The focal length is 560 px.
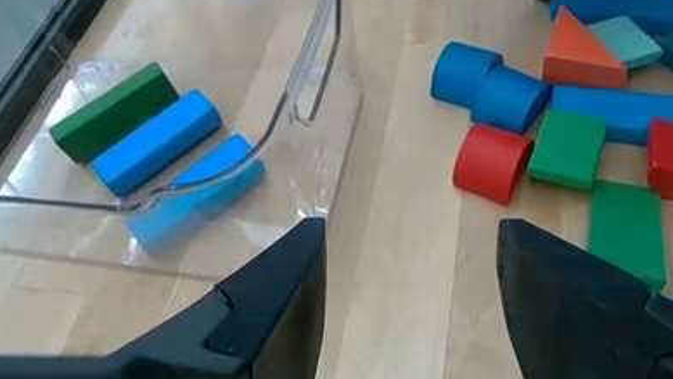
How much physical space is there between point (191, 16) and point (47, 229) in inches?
7.17

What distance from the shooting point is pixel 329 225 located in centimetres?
28.8

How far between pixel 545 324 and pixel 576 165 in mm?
188

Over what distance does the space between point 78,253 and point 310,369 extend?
10.25 inches

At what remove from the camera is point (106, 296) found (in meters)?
0.29

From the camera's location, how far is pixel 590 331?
0.233ft

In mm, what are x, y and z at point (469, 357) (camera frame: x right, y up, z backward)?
(56, -70, -237)

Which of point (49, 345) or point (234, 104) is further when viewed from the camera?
point (234, 104)

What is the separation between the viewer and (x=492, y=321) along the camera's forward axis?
0.24 meters

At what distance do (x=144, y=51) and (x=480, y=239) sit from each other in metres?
0.28

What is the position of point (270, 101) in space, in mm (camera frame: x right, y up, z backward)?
(-40, 55, -346)

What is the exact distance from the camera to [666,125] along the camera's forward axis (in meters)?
0.25

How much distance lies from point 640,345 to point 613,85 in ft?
0.82

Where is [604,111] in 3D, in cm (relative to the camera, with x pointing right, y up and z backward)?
(13.3, 3.8, -26.9)

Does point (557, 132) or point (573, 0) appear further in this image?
point (573, 0)

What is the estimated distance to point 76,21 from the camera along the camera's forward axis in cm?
42.9

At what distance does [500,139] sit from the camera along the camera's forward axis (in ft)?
0.88

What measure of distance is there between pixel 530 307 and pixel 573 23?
243mm

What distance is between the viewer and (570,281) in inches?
3.04

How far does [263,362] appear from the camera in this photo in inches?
2.57

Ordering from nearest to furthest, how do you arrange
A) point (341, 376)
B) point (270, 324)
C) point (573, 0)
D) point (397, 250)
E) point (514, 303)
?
point (270, 324) → point (514, 303) → point (341, 376) → point (397, 250) → point (573, 0)

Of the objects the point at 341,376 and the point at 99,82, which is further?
the point at 99,82

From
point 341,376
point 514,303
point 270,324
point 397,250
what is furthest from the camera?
point 397,250
